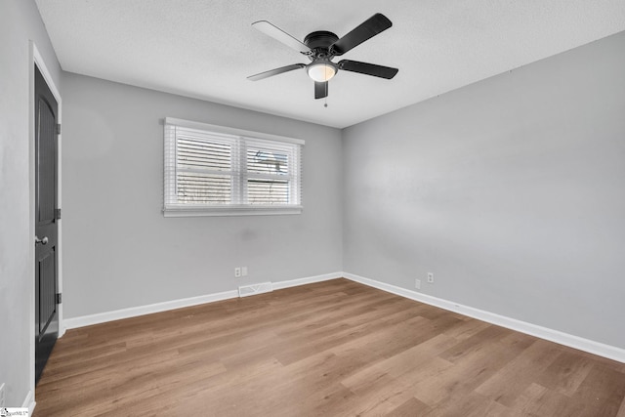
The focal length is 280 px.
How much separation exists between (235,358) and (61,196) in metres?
2.32

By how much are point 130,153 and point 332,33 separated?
2522 millimetres

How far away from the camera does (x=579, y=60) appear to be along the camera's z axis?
2467 mm

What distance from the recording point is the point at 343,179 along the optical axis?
499cm

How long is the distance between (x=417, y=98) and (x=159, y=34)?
9.50 feet

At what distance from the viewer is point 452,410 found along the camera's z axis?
5.63 feet

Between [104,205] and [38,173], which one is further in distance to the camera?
[104,205]

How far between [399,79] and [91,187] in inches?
137

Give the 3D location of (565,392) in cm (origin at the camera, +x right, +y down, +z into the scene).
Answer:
(169, 122, 189)

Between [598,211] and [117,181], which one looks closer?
[598,211]

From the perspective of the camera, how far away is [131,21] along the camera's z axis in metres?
2.14

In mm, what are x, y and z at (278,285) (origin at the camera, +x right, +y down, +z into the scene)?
(-501, 1147, 4227)

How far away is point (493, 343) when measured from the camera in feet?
8.43

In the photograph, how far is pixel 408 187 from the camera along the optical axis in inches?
154

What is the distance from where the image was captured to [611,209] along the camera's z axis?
7.57 feet

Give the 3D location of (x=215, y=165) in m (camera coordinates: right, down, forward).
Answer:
(-1.27, -0.56, 3.72)

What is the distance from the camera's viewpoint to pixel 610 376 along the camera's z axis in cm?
206

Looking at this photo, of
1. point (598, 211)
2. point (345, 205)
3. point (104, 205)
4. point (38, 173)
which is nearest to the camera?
point (38, 173)

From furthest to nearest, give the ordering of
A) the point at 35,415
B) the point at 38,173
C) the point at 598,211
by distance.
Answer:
the point at 598,211 → the point at 38,173 → the point at 35,415

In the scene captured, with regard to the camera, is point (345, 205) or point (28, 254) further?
point (345, 205)

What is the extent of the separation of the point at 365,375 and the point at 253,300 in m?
2.04

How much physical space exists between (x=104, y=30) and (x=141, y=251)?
7.09ft

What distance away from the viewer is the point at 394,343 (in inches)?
101
